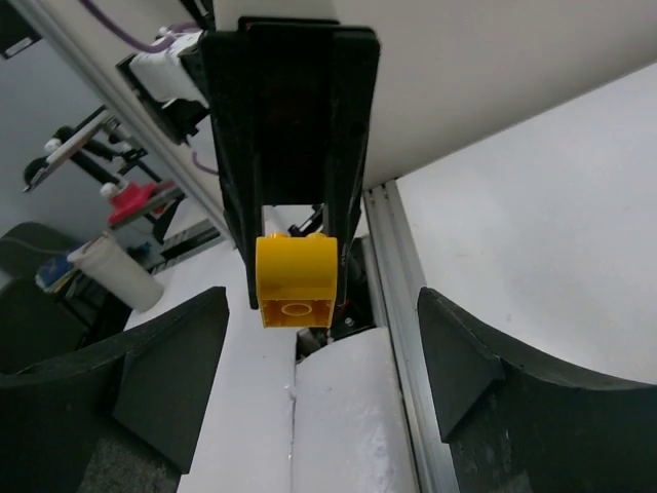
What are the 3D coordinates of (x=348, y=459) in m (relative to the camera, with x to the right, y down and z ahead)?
(0.012, 0.245, 0.453)

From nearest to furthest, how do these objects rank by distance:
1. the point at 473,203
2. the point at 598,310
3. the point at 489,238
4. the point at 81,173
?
1. the point at 598,310
2. the point at 489,238
3. the point at 473,203
4. the point at 81,173

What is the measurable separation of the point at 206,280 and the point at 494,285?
0.608 meters

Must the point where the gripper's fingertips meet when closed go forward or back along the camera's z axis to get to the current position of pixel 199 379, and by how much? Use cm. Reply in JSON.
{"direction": "back", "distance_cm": 3.0}

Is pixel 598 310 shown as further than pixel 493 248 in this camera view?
No

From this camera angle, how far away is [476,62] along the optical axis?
2.385 ft

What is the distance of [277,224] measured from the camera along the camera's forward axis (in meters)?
0.563

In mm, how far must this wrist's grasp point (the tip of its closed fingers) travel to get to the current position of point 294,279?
15

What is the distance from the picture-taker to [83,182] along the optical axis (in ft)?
8.027

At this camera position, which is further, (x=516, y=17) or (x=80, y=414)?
(x=516, y=17)

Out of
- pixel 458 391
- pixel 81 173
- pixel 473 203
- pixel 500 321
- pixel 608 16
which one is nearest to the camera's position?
pixel 458 391

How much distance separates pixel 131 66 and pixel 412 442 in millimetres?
527

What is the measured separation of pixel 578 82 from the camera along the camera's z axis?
29.80 inches

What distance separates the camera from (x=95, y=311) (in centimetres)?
265.1

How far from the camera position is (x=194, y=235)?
3.528 ft

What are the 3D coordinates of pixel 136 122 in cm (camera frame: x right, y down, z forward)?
(-35.5, -21.3, 70.4)

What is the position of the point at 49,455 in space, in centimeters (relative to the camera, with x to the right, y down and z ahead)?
(-4.4, 3.2, 6.1)

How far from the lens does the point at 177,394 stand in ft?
0.336

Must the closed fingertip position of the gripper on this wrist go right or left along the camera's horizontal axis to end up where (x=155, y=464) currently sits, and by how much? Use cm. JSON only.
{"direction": "left", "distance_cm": 3.6}

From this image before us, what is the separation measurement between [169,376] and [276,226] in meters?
0.470

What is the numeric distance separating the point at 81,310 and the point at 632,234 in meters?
2.923

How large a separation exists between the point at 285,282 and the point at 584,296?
42.2 cm

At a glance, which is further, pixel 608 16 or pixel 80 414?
pixel 608 16

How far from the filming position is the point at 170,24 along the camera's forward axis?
2.140ft

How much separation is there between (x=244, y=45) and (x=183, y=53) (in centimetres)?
19.8

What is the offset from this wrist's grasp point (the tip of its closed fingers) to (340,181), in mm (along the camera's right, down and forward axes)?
(7, -48, 40)

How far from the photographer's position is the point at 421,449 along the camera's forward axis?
432mm
